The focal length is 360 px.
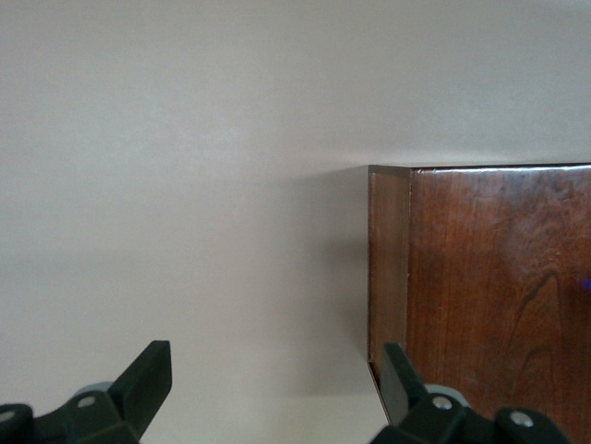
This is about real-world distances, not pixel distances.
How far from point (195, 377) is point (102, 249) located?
0.905 ft

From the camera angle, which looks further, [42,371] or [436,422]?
[42,371]

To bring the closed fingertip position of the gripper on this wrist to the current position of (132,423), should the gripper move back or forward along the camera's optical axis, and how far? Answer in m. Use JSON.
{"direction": "back", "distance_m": 0.043}

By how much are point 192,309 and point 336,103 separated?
1.365 ft

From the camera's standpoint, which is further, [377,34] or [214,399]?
[214,399]

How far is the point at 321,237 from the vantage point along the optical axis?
23.38 inches

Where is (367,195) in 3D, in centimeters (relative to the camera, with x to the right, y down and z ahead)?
(11.2, -4.9, 58.2)

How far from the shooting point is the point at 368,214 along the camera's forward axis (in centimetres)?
58.4

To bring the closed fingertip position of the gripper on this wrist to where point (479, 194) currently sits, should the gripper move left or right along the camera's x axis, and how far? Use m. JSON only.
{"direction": "right", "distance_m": 0.200}

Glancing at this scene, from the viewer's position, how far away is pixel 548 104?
56.1 cm

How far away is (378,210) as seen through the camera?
1.703 ft

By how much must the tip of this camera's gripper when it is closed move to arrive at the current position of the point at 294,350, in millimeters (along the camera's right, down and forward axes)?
(3, 156, 464)

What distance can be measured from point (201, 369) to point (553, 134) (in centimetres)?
70.9

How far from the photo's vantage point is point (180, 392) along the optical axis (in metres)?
0.640

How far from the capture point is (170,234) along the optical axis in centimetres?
59.0

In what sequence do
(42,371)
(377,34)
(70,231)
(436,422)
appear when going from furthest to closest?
(42,371) > (70,231) > (377,34) > (436,422)

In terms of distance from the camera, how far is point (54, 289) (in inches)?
23.80

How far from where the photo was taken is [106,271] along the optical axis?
0.600m

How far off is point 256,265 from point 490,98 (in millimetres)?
460

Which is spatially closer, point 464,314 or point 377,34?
point 464,314

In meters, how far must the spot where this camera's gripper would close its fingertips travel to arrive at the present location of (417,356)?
0.294

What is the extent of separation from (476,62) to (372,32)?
16.9 centimetres

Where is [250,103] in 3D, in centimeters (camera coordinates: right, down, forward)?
(-7.4, -19.1, 55.6)

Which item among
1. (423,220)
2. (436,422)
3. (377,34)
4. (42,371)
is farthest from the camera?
(42,371)

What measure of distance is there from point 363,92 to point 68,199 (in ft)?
1.652

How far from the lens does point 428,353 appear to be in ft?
1.324

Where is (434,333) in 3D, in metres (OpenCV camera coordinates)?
(0.152, 0.120, 0.399)
